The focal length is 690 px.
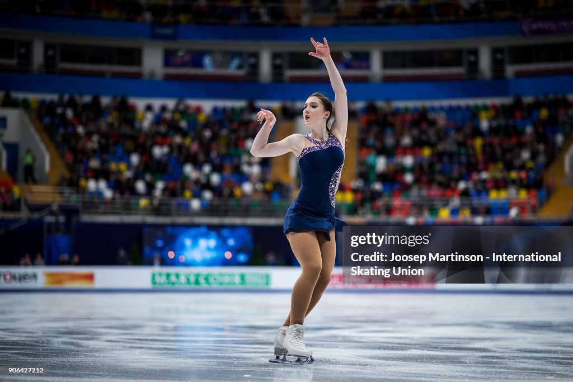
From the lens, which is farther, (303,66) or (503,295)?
(303,66)

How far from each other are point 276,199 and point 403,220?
4898mm

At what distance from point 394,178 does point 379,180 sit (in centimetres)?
65

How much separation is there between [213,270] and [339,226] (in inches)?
662

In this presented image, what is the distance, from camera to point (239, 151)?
31078 mm

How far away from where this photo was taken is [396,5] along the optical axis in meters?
37.1

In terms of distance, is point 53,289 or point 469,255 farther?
point 53,289

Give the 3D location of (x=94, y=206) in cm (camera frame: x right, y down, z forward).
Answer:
(-696, 55, 2491)

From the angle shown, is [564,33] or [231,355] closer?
[231,355]

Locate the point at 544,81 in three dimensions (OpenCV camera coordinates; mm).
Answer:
(12724, -5416, 33969)

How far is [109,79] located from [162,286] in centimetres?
1633

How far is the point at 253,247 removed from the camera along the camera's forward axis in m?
25.8

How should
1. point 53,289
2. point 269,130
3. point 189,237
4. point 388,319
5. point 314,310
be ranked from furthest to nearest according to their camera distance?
point 189,237 → point 53,289 → point 314,310 → point 388,319 → point 269,130

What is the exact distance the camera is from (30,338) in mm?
7730

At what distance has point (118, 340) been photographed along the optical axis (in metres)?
7.71

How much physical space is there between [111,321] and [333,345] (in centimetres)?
431

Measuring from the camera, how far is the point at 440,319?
463 inches

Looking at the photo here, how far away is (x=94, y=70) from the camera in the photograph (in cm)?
3656

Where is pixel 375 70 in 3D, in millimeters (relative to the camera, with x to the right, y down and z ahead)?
(4867, -6633, 37750)

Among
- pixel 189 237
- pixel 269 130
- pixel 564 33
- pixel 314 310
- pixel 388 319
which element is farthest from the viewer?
pixel 564 33

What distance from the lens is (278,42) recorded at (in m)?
37.0

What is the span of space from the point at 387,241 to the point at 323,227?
1230mm

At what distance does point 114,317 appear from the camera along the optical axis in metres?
11.2
